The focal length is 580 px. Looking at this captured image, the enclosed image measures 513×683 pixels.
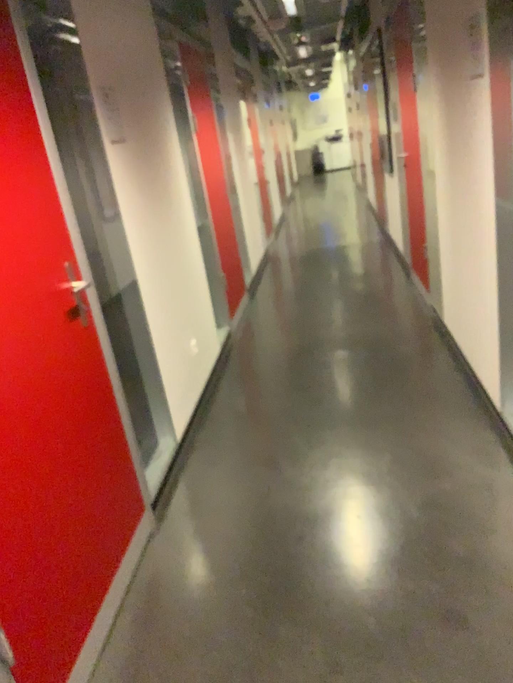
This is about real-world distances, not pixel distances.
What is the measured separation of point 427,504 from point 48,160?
5.96ft

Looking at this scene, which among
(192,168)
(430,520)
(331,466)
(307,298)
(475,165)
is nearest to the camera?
(430,520)

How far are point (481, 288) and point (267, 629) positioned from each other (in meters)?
1.66

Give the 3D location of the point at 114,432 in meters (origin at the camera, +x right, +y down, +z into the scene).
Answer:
(-0.52, 0.37, 2.15)

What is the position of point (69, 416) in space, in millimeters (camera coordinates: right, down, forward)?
(-578, 256, 1795)

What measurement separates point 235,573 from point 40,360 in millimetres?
1009

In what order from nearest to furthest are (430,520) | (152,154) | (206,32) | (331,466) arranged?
(430,520)
(331,466)
(152,154)
(206,32)

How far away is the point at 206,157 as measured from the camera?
13.9 ft

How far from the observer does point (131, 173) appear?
263 cm

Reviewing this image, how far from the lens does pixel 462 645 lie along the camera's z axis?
1.61m

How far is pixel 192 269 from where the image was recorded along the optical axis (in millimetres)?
3494

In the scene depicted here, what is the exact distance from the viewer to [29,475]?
1547 mm

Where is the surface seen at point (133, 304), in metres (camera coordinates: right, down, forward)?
(-0.55, -0.14, 2.61)

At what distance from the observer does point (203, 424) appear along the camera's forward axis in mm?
3150

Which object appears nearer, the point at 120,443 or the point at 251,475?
the point at 120,443

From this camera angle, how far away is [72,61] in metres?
2.27

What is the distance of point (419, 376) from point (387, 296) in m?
1.57

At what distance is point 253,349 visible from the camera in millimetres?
4062

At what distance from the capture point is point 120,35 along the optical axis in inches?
108

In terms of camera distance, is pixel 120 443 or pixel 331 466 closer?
pixel 120 443

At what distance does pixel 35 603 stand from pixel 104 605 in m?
0.40

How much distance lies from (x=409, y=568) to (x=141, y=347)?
4.77 feet
